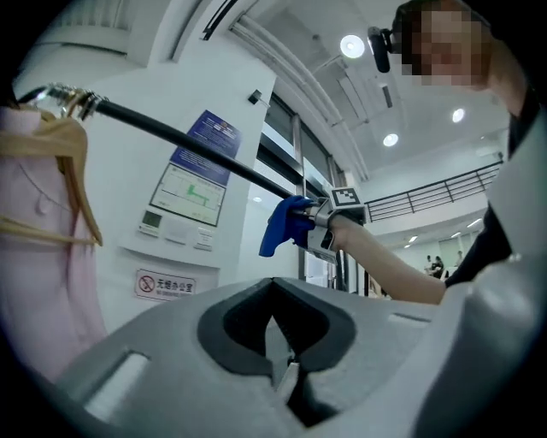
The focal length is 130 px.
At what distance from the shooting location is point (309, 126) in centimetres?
275.8

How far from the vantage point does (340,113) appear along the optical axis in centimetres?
286.2

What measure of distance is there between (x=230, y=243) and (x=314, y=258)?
1387 mm

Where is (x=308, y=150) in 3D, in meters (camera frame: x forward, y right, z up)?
(2.672, 0.802, 1.516)

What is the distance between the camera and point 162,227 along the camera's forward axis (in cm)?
40.9

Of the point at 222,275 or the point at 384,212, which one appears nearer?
the point at 222,275

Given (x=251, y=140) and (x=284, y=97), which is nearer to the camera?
(x=251, y=140)

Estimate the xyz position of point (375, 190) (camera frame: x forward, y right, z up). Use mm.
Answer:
(4136, 3905, 1028)

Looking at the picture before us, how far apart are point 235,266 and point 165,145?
0.67m

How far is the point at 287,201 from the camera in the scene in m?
0.28

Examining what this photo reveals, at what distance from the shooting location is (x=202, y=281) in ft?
1.62

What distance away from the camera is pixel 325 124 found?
2768 millimetres

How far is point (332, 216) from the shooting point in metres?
0.25

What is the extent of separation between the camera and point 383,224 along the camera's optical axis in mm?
3669

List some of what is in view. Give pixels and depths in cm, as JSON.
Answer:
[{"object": "pole", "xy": [189, 141], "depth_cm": 18.0}]

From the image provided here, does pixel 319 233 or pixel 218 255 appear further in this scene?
pixel 218 255

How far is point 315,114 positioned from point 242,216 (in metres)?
3.27

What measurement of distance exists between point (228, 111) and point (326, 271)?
7.401ft
